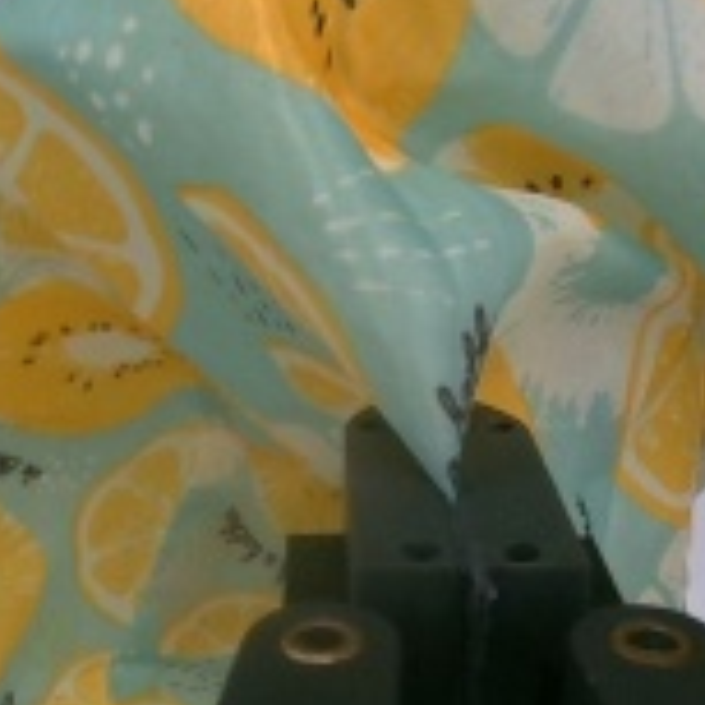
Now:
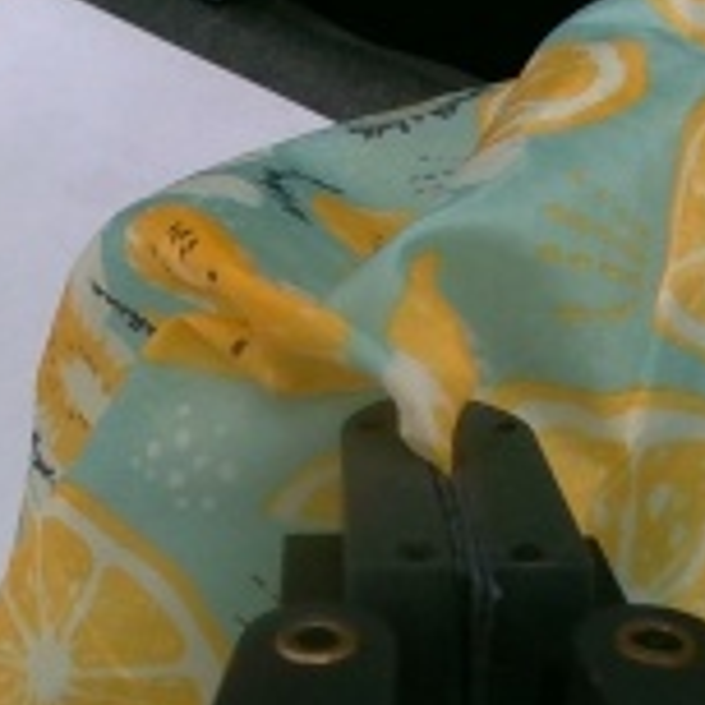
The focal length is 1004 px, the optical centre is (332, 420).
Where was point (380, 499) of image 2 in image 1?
on the gripper
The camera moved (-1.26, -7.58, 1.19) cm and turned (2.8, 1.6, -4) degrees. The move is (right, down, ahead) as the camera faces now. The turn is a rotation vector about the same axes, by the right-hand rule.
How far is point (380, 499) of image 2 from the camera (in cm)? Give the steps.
Same point in image 1: it moves with the camera, so can't triangulate
Estimated depth ~ 9.1 cm
